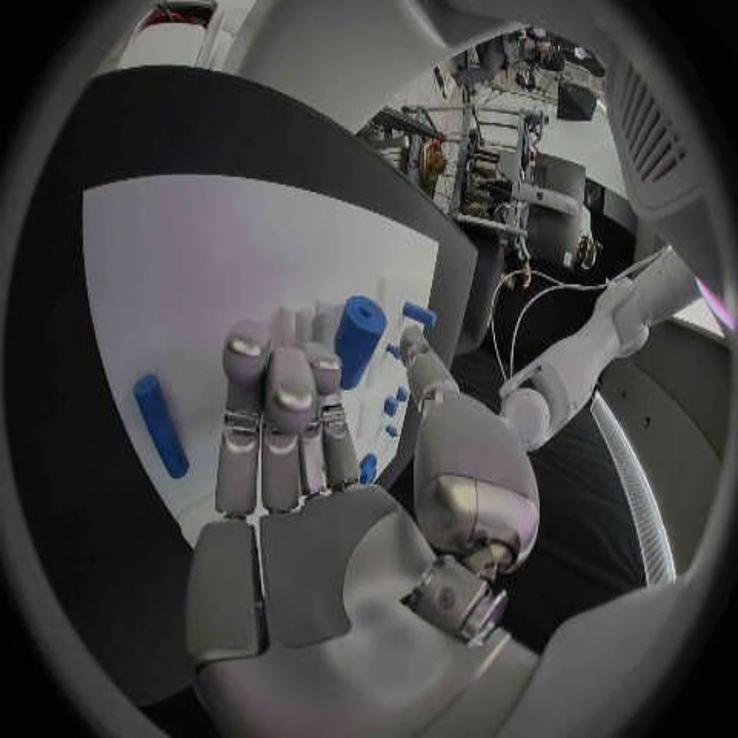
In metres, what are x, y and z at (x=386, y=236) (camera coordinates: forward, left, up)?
(0.196, -0.025, 0.109)

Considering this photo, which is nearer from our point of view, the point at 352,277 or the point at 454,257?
the point at 352,277

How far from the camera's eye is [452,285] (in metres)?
0.440

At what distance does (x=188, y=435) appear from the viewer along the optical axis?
10.2cm

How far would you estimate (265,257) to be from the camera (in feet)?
0.370

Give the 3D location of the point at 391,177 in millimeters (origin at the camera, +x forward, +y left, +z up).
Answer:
(175, -29, 154)

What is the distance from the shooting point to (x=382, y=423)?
0.342 meters

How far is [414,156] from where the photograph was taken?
3.858ft

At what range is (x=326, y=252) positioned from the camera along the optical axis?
0.148 meters

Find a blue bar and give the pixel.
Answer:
(159, 426)

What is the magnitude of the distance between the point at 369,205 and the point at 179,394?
0.623ft

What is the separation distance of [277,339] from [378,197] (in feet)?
0.464

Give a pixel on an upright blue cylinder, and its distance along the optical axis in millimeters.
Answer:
[359,339], 155 millimeters

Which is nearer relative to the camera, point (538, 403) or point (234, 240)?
point (234, 240)

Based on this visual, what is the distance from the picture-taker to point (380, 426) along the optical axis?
34.4cm

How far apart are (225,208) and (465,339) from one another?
1.564 meters

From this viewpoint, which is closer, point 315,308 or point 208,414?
point 208,414

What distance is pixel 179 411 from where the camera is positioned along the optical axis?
0.094 m

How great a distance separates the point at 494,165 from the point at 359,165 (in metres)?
1.442
